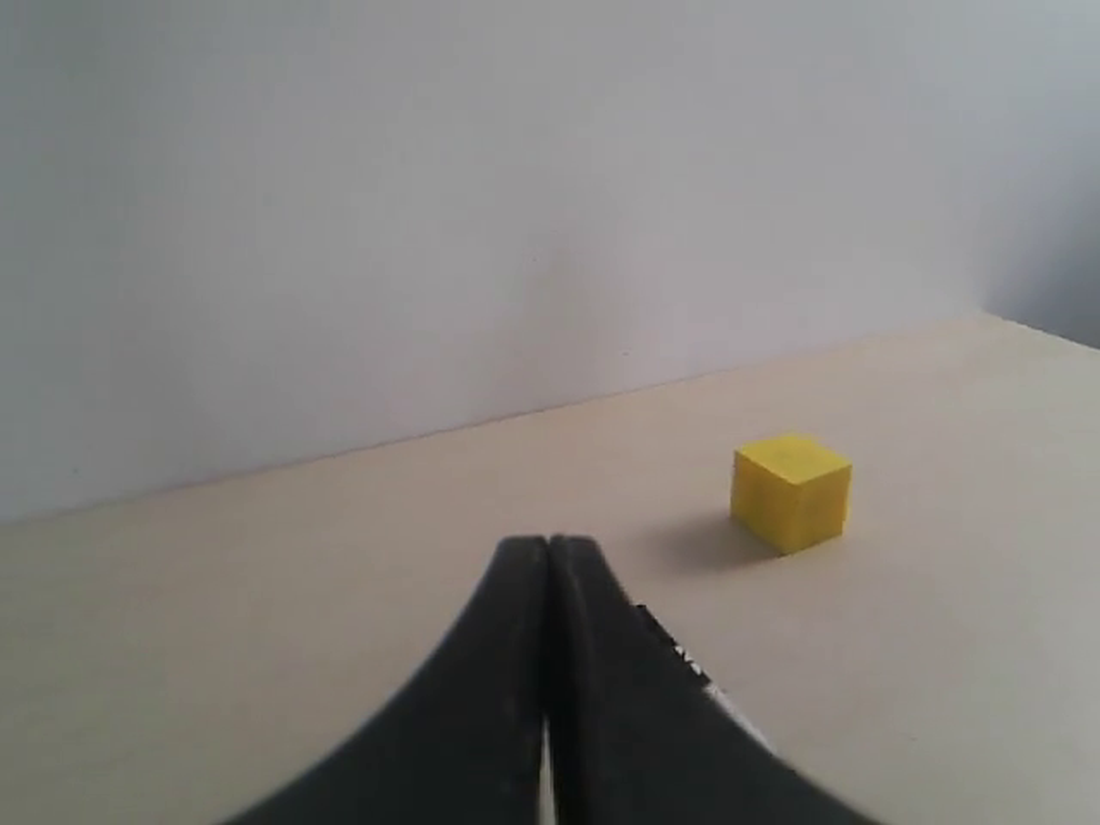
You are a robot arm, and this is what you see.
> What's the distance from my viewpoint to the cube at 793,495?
602 millimeters
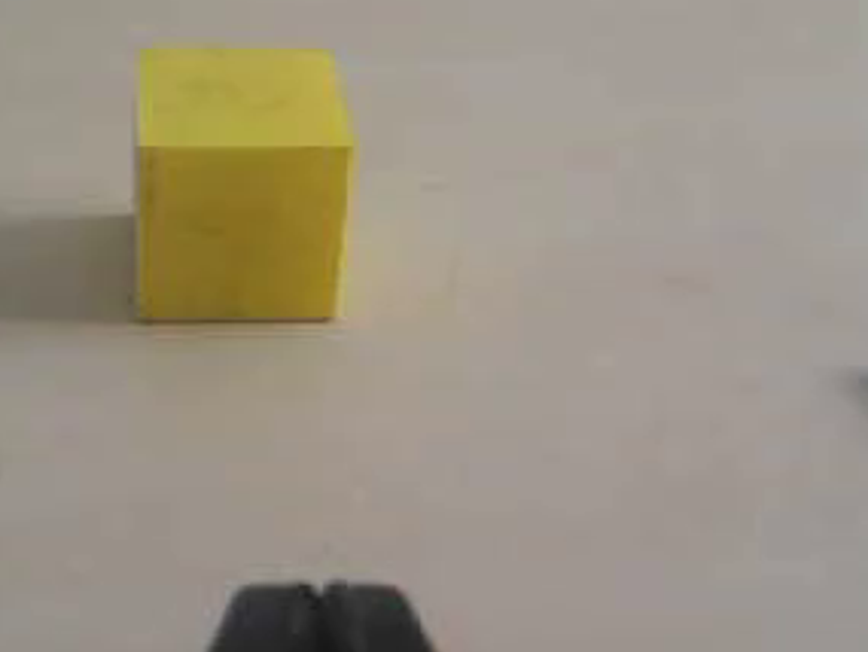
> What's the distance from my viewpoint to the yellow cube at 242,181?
410 millimeters
